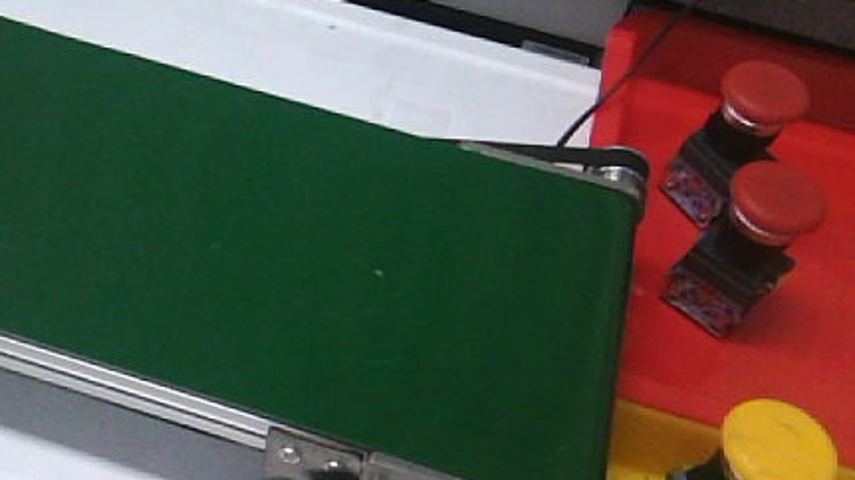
Suppose the robot wants the red tray at (842, 344) to leave its view as fast as possible. Should it rotate the camera right or left? Return JSON. Answer: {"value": "left"}
Suppose the picture is drawn on a screen starting at its top row. Which shows up first, the red button at (778, 201) or the yellow cap at (778, 453)? Return JSON. Answer: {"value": "the red button"}
